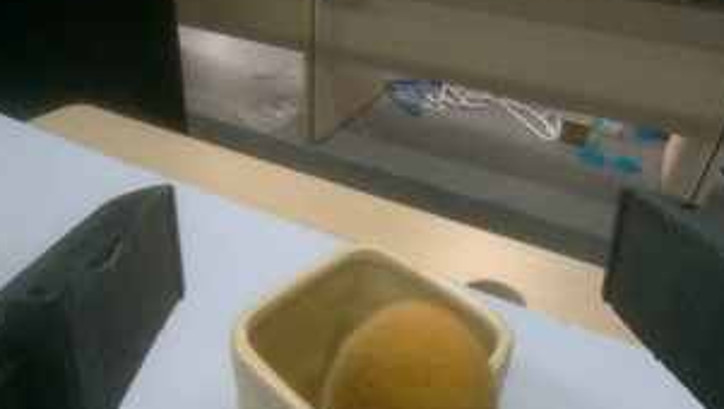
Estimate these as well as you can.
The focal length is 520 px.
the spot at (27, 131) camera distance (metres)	0.522
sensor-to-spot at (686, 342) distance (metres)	0.077
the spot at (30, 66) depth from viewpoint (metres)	1.126
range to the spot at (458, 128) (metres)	2.034
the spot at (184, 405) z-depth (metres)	0.281
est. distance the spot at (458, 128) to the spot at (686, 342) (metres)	2.010
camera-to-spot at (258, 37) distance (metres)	1.755
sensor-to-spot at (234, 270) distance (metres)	0.371
